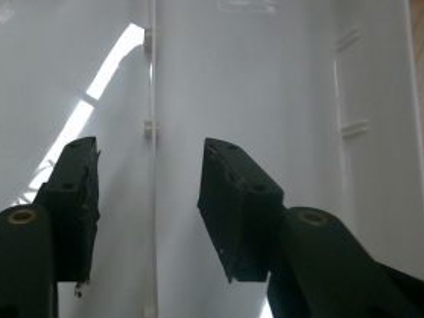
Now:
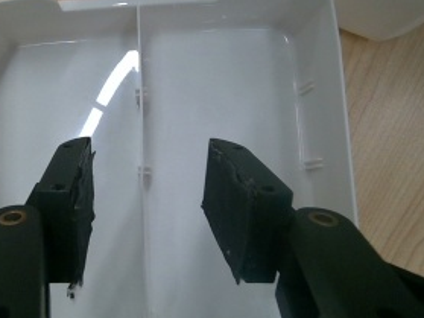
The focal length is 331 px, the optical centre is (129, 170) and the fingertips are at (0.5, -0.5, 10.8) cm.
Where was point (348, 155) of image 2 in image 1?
[415, 109]
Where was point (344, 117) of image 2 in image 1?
[408, 65]
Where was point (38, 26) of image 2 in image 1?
out of view
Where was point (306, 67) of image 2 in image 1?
[348, 15]
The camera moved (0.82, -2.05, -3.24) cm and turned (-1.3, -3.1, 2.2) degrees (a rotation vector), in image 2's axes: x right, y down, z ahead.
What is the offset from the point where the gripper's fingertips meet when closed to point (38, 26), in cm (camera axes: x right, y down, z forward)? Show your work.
Same point in image 1: out of view, so can't triangulate
Depth ≈ 17.5 cm
Right of the camera = (x - centre x) * depth / focal length = (38 - 129) * 17.5 / 331 = -4.8 cm
Down from the camera = (y - centre y) * depth / focal length = (26 - 170) * 17.5 / 331 = -7.6 cm
From the fingertips = (right, down, depth) - fingertips = (-4.8, -7.6, 17.5) - (0.5, -0.5, 10.8) = (-5.3, -7.1, 6.7) cm
If I closed now, would that point be between the fingertips? no
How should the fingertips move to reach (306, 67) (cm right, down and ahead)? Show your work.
Same point in image 1: (348, 15)
Lens distortion: small
Without the rotation = (348, 15) rotated by (1.3, 3.1, -2.2) degrees = (371, -10)
Disparity in y = -10 - 67 = -77 px
Pixels from centre = -10 - 170 = -180 px
Depth = (focal length * move down - pixels from centre * move ahead) / disparity = (331 * (-2.05) - (-180) * (-3.24)) / (-77) = (-678.55 - 583.2) / (-77) = -1261.75 / (-77) = 16.4 cm
Right of the camera = (x - centre x) * depth / focal length = (306 - 129) * 16.4 / 331 = 8.8 cm
Down from the camera = (y - centre y) * depth / focal length = (67 - 170) * 16.4 / 331 = -5.1 cm
From the fingertips = (right, down, depth) - fingertips = (8.8, -5.1, 16.4) - (0.5, -0.5, 10.8) = (8.3, -4.6, 5.6) cm
If I closed now, would that point be between the fingertips? no
